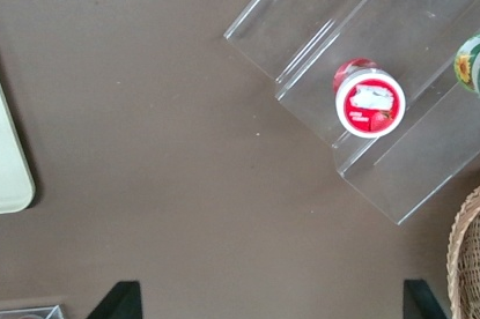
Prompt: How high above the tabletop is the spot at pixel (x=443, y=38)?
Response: About 0.0 inches

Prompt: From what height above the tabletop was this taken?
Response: About 20.3 inches

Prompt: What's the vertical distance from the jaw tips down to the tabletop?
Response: About 15.1 inches

